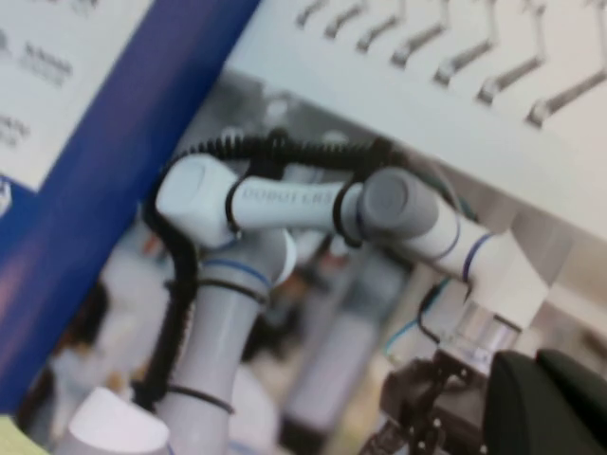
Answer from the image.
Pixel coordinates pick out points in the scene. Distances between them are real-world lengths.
The spot at pixel (182, 33) and the spot at pixel (552, 198) sit about 11.0 cm from each other.
The spot at pixel (167, 333) is at a depth of 16.5 cm.
The distance from the camera to the spot at pixel (276, 76) is 17.1 cm.
The estimated distance from the spot at pixel (259, 193) to the spot at pixel (311, 112) is 3.3 cm.
